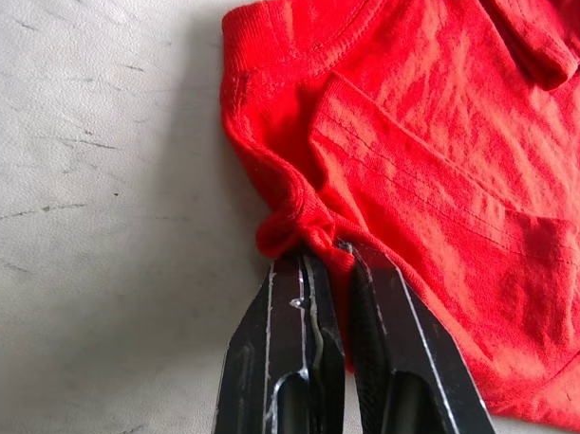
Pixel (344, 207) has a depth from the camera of 10 centimeters.
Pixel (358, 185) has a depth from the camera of 11 centimeters.
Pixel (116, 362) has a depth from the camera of 8 centimeters.
